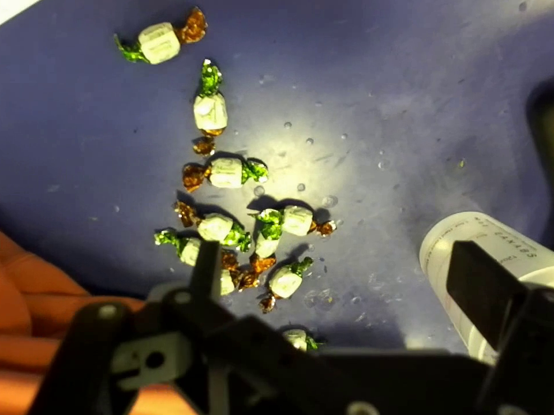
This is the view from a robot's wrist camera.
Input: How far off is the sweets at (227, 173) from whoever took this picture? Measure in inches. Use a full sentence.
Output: Along the camera's viewing axis, the sweets at (227, 173) is 11.0 in out.
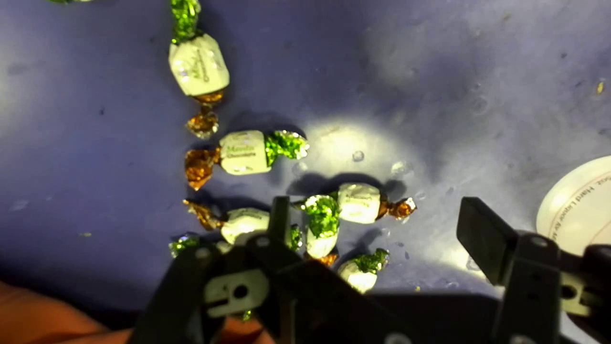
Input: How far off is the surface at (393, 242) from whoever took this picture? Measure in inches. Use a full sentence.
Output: Along the camera's viewing axis, the surface at (393, 242) is 8.0 in out.
